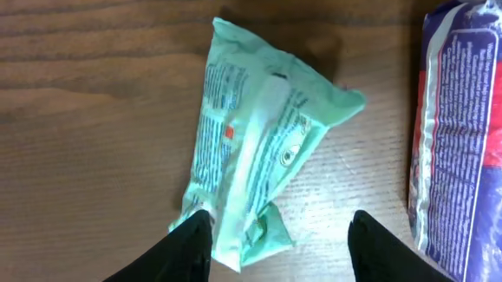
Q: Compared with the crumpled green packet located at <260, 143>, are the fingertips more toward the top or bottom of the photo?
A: Bottom
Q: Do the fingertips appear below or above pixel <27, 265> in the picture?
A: Above
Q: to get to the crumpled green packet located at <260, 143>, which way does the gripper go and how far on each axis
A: Left: 7 mm; up: 13 mm; forward: 34 mm
